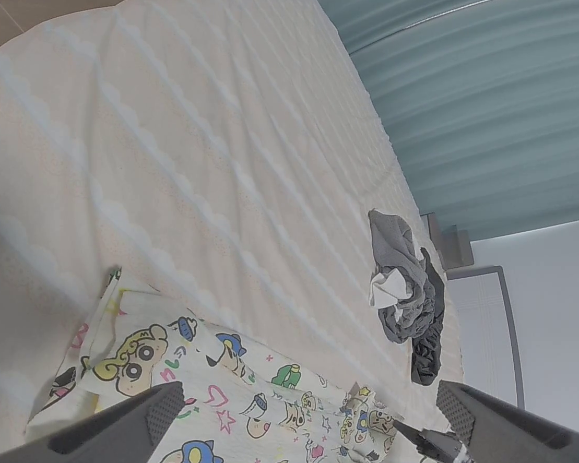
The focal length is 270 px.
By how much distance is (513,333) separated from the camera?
1.300m

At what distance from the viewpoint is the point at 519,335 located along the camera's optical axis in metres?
1.283

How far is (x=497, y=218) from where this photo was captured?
1727 millimetres

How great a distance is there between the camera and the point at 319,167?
52.6cm

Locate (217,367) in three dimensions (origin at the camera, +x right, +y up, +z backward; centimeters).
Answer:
(-5.9, -10.8, -19.9)

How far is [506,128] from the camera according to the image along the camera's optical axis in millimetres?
1220

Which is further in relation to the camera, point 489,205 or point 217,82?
point 489,205

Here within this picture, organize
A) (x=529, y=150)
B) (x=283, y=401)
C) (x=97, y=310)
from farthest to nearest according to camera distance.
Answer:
(x=529, y=150) > (x=283, y=401) > (x=97, y=310)

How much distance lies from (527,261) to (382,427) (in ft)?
6.350

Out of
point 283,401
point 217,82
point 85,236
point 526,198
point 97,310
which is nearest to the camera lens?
point 97,310

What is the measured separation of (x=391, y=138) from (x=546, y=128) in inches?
37.24

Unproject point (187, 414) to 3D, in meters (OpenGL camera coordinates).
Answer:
(-0.081, -0.139, -0.175)

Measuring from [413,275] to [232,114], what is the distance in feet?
1.778

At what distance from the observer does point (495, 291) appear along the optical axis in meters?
1.550

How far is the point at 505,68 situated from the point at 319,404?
1632 mm

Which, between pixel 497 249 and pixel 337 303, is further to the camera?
pixel 497 249

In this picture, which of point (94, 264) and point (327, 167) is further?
point (327, 167)

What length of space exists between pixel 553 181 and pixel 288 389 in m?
2.111

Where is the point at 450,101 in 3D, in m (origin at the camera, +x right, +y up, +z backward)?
(0.844, 0.714, -1.236)

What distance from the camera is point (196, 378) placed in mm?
180

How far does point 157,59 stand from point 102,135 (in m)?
0.131

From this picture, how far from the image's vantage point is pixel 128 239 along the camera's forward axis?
209 mm

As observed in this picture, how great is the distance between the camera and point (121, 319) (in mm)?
152
